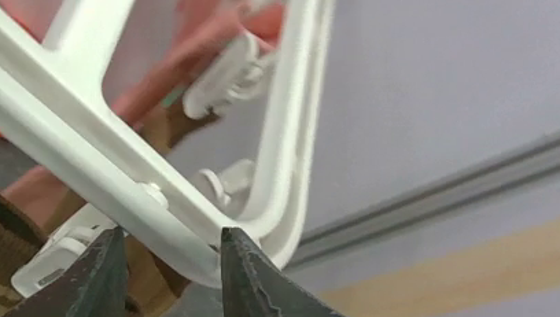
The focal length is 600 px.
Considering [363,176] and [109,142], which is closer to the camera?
[109,142]

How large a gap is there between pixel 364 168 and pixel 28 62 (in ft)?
1.735

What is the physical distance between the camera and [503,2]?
1.624 feet

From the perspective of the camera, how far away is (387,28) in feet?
1.722

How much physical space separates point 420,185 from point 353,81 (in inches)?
5.79

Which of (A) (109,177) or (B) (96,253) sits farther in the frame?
(A) (109,177)

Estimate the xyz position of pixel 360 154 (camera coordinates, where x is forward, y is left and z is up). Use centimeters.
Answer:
(62.7, -7.9, 0.4)

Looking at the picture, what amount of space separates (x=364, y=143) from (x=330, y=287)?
0.574 ft

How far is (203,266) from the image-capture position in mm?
169

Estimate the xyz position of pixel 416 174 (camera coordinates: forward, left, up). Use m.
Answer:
(0.633, -0.135, -0.017)

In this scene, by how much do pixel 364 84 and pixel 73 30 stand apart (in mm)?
437

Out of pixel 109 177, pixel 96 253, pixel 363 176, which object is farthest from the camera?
pixel 363 176

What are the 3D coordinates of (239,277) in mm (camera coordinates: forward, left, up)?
(108, 8, -22)

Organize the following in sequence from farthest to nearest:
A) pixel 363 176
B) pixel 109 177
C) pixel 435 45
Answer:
pixel 363 176
pixel 435 45
pixel 109 177

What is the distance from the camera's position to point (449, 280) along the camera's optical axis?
0.818 feet

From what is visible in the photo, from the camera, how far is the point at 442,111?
1.883 feet

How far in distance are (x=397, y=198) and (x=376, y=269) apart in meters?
0.079

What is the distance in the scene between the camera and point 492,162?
0.599 meters

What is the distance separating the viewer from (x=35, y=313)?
0.278 feet

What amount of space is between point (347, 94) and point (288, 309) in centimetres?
49.5

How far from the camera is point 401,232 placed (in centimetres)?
65.1

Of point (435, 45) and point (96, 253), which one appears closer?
point (96, 253)

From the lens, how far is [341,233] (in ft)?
2.281
